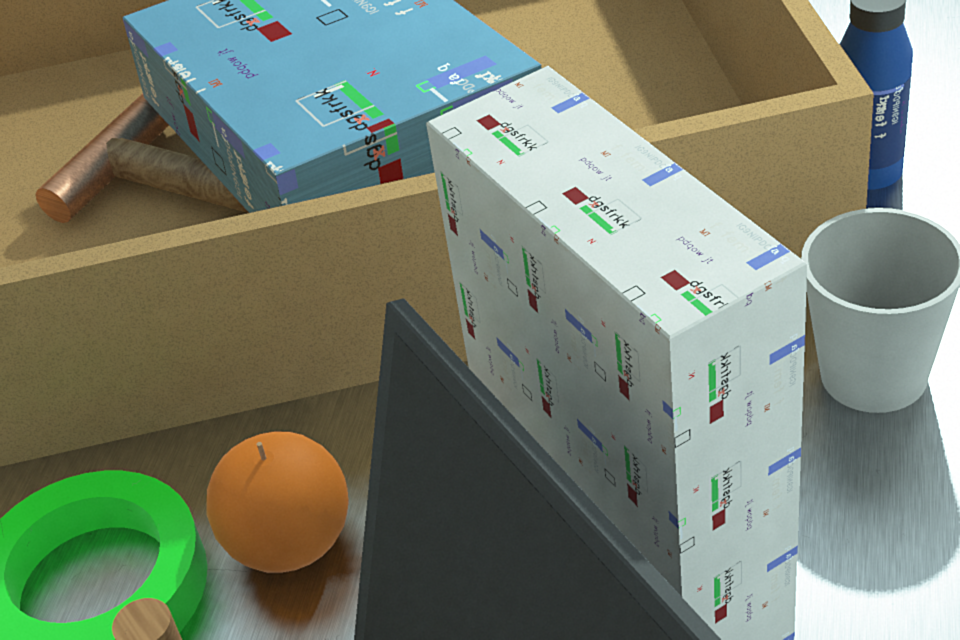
Which is at less depth: the box @ (634, 338) or the cup @ (880, 276)?
Answer:
The box.
what depth is the bottle @ (886, 77) at
(in centimeters)
Answer:
It's about 86.2 centimeters away.
What's the 3D distance the box @ (634, 338) to the cup @ (880, 276) in centimeters?
Answer:
Looks like 29.9 centimeters.
